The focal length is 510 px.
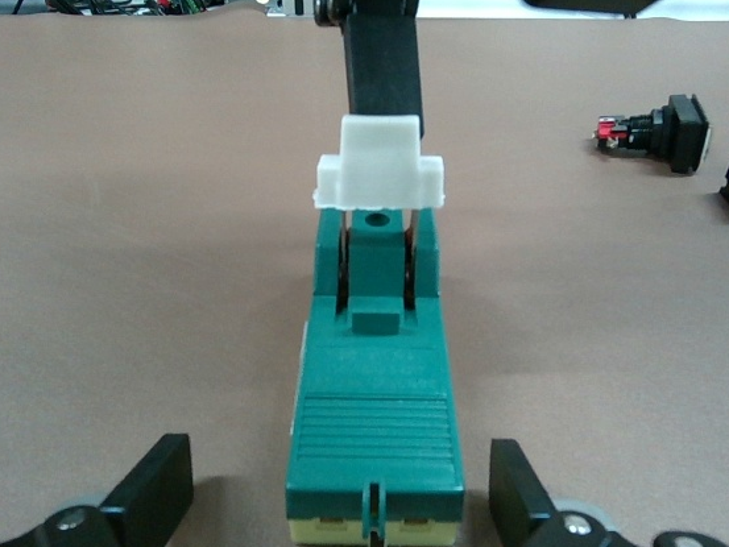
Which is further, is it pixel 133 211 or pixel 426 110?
pixel 426 110

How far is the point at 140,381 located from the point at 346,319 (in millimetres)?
80

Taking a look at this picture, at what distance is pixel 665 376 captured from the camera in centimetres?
18.7

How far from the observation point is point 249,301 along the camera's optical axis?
0.217 metres

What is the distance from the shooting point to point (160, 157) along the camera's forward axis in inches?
12.73

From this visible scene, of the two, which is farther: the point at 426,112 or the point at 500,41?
the point at 500,41

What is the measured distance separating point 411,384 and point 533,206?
0.174m

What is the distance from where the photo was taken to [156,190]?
0.291 m

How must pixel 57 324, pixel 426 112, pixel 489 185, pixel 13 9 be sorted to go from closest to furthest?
pixel 57 324 < pixel 489 185 < pixel 426 112 < pixel 13 9

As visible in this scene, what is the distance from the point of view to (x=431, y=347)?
15.3 centimetres

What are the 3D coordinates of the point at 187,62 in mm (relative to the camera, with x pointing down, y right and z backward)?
(-198, -166, -480)

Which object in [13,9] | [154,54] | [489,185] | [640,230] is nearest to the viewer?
[640,230]

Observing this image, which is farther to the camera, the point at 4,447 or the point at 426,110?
the point at 426,110

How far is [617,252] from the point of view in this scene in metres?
0.248

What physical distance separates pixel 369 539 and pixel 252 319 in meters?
0.105

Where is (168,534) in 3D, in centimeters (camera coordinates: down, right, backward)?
(6.9, -5.2, -13.5)

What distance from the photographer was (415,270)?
0.169m

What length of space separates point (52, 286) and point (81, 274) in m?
0.012

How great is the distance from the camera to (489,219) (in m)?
0.270

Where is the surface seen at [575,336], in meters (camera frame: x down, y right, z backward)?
(0.025, 0.084, -0.202)

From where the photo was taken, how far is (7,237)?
25.3 cm

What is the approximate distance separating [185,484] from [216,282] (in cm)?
9.9

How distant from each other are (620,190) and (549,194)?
45 mm
